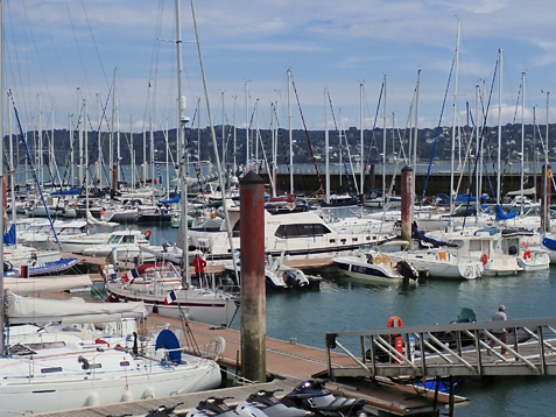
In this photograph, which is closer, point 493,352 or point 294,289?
point 493,352

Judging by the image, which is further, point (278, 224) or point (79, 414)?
point (278, 224)

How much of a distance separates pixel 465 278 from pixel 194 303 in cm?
2197

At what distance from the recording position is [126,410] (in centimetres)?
2196

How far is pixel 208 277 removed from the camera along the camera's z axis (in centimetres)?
4772

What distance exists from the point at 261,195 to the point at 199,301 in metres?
12.4

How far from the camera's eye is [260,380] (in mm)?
24954

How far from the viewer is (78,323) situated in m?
26.2

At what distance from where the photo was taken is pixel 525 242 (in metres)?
63.5

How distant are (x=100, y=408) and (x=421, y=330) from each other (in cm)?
797

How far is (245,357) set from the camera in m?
25.2

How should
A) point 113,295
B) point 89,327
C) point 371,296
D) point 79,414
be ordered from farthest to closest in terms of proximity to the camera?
point 371,296 > point 113,295 > point 89,327 > point 79,414

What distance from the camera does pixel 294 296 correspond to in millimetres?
47824

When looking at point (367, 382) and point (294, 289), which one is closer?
point (367, 382)

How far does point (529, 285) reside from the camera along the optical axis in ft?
169

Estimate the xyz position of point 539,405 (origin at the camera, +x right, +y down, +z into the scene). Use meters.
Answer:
(7.34, 5.57, 26.52)

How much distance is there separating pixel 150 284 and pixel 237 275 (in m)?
8.18

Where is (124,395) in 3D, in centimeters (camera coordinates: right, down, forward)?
(-386, 469, 2310)

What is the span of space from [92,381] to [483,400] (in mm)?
11289

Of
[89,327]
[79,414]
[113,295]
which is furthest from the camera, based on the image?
[113,295]

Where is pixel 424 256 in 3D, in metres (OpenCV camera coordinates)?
(8.51, 2.83, 54.78)

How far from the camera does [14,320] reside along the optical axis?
25.6 m

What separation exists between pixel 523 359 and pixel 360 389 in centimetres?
505
